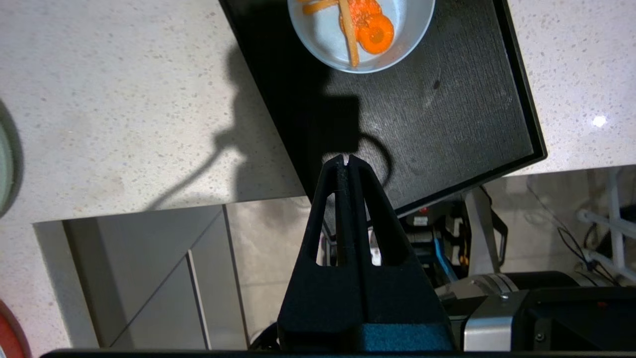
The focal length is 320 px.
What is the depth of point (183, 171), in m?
0.34
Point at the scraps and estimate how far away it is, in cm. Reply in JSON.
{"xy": [365, 27], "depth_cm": 29.8}
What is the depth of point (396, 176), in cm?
34.4
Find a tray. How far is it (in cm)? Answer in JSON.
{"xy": [447, 114], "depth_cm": 33.2}
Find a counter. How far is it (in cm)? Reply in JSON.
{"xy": [124, 99], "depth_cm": 32.1}
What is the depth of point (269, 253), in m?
1.25
